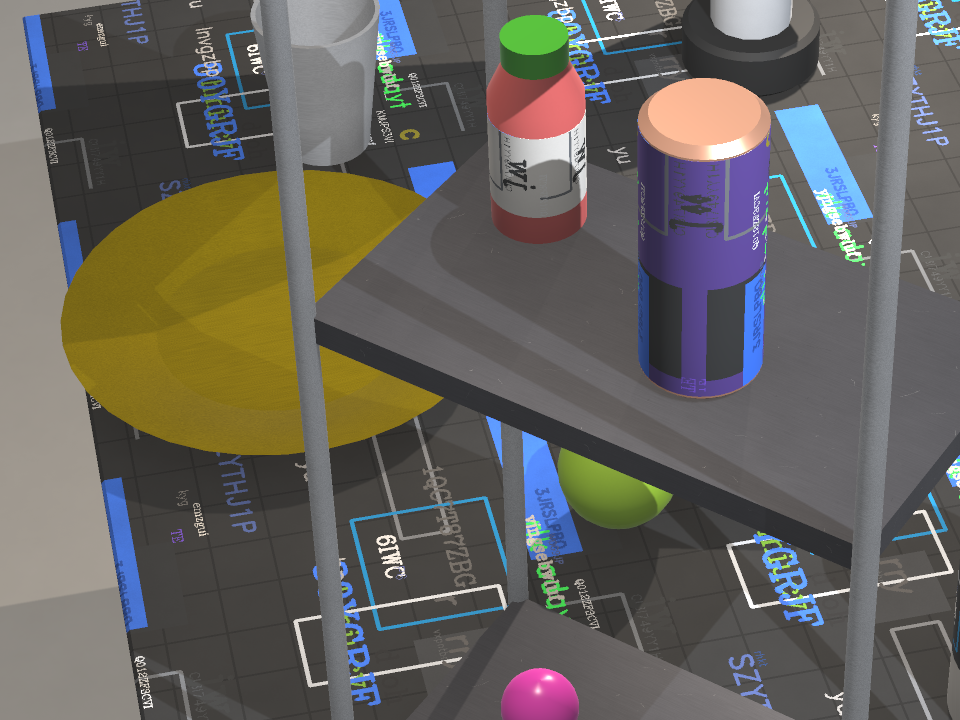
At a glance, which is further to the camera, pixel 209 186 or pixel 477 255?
pixel 209 186

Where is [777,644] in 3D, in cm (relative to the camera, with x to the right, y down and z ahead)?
(15.8, 15.1, 163.6)

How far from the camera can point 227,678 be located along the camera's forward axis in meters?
1.631

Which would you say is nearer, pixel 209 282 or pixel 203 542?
pixel 203 542

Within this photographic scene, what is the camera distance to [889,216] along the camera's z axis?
1.109m

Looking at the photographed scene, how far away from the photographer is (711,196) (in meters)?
1.222

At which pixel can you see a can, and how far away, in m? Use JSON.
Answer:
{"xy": [702, 236], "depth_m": 1.235}

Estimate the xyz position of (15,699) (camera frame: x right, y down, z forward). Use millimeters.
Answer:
(-434, 317, 2878)

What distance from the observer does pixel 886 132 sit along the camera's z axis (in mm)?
1085

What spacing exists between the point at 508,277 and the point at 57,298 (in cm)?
200.8

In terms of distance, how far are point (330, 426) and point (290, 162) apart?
48.5cm

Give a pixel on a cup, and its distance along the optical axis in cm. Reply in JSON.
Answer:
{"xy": [331, 74], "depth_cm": 190.5}

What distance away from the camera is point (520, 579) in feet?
5.363

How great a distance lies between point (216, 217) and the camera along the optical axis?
1.906 meters

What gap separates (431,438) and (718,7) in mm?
396

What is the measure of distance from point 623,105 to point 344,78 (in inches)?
7.79

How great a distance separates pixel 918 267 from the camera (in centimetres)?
186.6

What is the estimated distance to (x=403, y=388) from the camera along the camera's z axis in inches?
70.17

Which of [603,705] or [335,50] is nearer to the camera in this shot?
[603,705]
